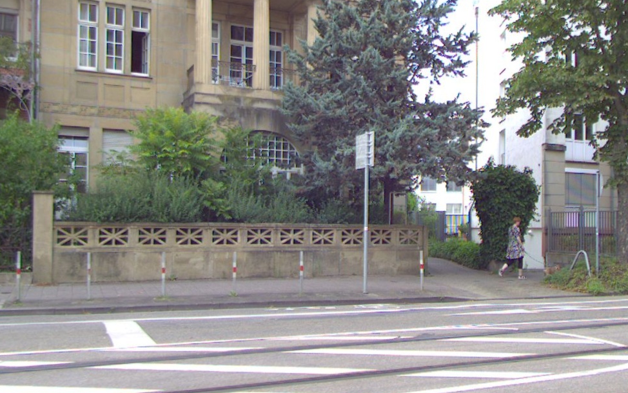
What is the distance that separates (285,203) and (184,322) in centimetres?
853

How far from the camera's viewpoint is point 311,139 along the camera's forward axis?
746 inches

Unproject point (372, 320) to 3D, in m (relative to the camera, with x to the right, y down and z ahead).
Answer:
(0.89, 1.80, 9.59)

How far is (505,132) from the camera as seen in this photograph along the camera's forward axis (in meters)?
35.1

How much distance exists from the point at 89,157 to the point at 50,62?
3.08 metres

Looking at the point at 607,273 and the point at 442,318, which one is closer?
the point at 442,318

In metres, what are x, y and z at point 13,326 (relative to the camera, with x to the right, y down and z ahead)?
(-4.17, 1.74, 8.75)

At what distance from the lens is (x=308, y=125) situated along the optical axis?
19608 mm

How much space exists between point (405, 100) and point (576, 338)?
11.4 metres

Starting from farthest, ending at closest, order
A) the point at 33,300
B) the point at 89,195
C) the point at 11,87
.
the point at 11,87, the point at 89,195, the point at 33,300

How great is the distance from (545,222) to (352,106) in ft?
45.7

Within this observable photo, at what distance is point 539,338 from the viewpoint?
7.76 metres

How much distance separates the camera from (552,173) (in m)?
29.2

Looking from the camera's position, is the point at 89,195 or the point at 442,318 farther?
the point at 89,195

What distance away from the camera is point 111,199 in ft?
49.5

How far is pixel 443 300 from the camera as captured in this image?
12.7 m

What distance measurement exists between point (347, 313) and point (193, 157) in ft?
28.8

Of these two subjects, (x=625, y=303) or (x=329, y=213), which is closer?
(x=625, y=303)

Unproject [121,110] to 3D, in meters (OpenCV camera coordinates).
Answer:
(-6.37, -2.72, 21.05)

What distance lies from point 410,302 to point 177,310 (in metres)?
4.48

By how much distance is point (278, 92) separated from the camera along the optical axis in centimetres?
2146

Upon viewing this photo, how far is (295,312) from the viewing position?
10782mm

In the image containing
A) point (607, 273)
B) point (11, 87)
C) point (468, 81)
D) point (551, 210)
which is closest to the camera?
point (607, 273)
